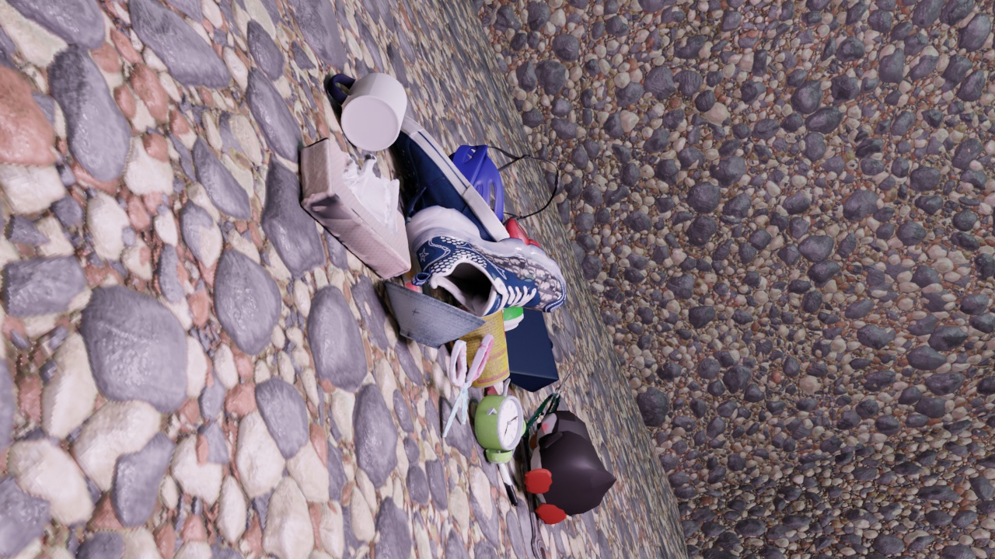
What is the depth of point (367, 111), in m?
0.95
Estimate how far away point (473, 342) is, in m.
1.02
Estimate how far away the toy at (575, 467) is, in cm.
120.1
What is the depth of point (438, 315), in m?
0.87
